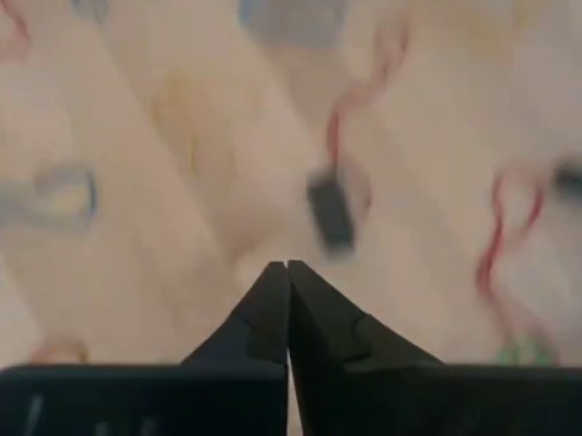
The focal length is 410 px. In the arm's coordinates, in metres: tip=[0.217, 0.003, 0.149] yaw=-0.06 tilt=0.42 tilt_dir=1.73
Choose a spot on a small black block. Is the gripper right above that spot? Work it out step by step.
Small black block: pixel (331, 213)
Going straight down, the gripper lands at: (288, 252)
Offset right in the image ≈ 0.027 m
Offset up in the image ≈ 0.027 m
Image right, in the arm's axes = (cos(yaw), sin(yaw)) = (cos(-0.06), sin(-0.06)) = (0.998, -0.060)
Image up, in the arm's axes = (-sin(yaw), cos(yaw)) = (0.060, 0.998)
Move = offset right × image right + offset up × image up = 0.027 × (0.998, -0.060) + 0.027 × (0.060, 0.998) = (0.029, 0.025) m
New position = tip + move = (0.217, 0.003) + (0.029, 0.025) = (0.246, 0.028) m
Length of the move = √(0.029² + 0.025²) = 0.038 m
Lined up (within 0.02 m)? 0.038 ≥ 0.02, so no
